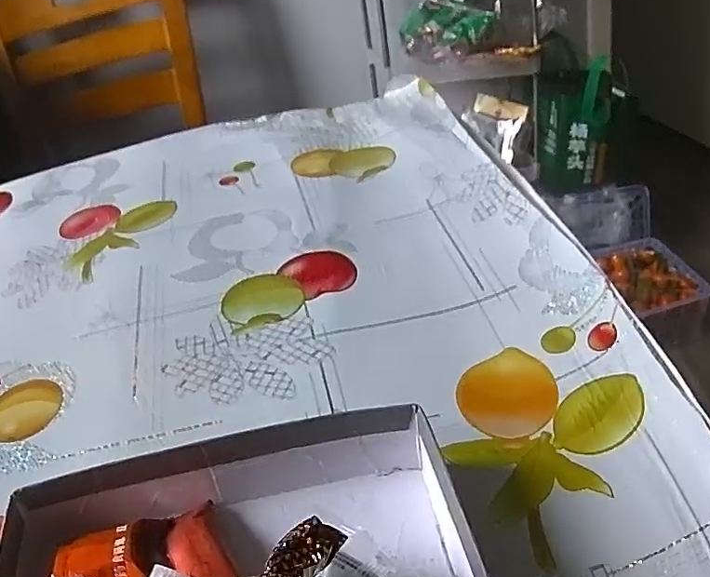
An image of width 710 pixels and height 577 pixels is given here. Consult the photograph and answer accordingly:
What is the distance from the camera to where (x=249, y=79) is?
59.50 inches

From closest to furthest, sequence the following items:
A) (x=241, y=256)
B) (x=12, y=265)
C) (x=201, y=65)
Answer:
(x=241, y=256)
(x=12, y=265)
(x=201, y=65)

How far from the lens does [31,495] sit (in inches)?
11.09

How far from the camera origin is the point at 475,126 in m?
1.513

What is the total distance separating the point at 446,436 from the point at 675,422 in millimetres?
113

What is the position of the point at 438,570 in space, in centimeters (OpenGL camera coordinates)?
(3.7, -11.4, -26.8)

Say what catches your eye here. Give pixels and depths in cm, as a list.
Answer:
- white box [462, 524]: 25.0 cm

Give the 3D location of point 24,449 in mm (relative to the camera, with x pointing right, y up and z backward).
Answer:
(-187, -87, -355)

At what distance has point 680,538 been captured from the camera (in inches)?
10.09

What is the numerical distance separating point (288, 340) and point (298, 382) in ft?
0.129

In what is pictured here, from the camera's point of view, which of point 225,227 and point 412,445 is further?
point 225,227

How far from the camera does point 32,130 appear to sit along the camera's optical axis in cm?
135.6

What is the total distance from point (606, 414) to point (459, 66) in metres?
1.196

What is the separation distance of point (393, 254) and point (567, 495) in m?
0.219

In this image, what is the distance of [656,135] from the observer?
7.856 feet

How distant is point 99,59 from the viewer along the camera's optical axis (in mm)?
1318

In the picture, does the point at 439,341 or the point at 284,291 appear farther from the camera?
the point at 284,291

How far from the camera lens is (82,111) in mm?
1363
